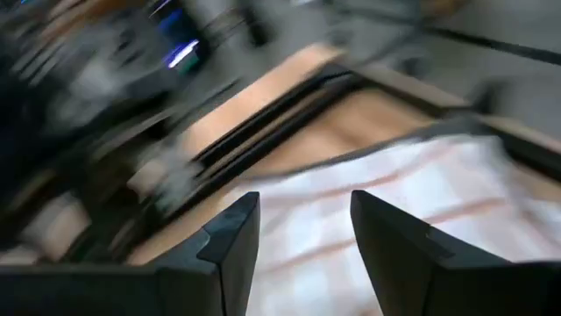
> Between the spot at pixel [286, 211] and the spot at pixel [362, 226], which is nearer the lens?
The spot at pixel [362, 226].
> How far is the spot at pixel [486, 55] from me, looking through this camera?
1322 millimeters.
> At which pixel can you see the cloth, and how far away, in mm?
[429, 190], 241 millimeters
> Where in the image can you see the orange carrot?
I can't answer that: there isn't an orange carrot in the photo.
